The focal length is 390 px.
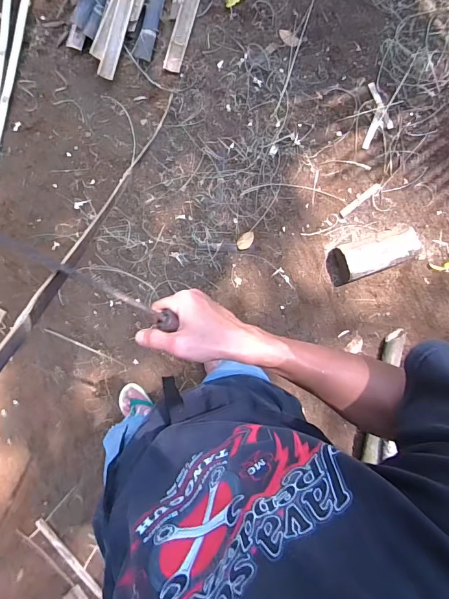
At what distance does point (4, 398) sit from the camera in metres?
1.47

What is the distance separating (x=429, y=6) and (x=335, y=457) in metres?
1.97

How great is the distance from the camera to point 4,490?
4.802 ft

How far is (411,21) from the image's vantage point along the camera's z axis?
1475mm

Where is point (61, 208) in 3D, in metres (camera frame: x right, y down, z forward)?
(-0.618, -0.356, 1.441)

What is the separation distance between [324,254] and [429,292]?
17.23 inches

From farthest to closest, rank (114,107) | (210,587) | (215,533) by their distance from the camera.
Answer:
(114,107) > (215,533) > (210,587)

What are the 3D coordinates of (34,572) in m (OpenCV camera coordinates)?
(-0.656, 0.921, 1.470)

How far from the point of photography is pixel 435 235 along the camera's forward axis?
1.50 metres

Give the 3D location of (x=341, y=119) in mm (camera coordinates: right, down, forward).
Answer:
(476, -740, 1481)

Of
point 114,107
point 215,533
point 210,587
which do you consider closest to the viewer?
point 210,587

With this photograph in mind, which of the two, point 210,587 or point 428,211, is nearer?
point 210,587

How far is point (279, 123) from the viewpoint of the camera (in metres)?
1.46

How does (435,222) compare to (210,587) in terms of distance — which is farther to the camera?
(435,222)

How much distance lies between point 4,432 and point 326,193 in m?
1.49

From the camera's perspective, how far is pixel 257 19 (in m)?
1.45

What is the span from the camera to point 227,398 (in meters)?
0.60

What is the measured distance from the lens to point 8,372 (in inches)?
58.22

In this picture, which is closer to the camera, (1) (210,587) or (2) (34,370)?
(1) (210,587)

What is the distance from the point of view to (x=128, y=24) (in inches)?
54.18

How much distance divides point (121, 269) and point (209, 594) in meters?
1.27

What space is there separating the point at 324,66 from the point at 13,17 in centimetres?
125.3

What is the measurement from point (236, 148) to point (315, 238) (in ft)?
1.55
